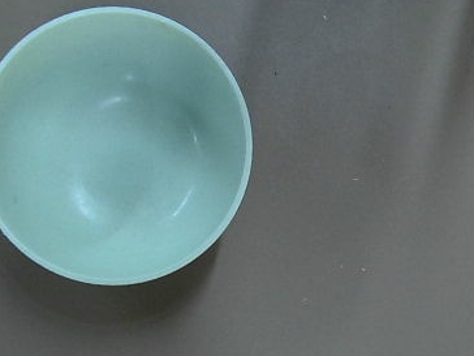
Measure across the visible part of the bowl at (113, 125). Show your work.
True span: about 13.4 cm
Opposite edges: (111, 7), (111, 283)
Apparent span = 283 - 7 = 276 px
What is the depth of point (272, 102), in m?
0.352
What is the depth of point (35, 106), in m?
0.320
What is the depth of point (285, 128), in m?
0.352
